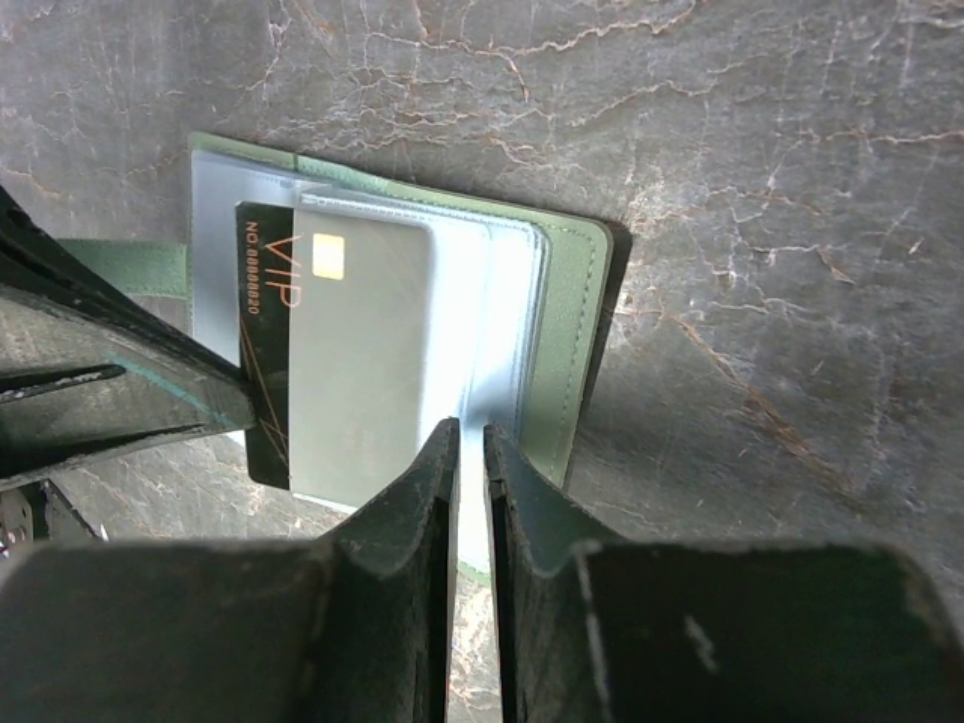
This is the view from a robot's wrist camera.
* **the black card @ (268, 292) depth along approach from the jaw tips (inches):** 1.4
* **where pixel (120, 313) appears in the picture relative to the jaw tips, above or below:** above
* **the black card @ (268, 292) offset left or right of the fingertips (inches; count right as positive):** -2.1
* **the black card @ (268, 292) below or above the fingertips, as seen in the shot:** above
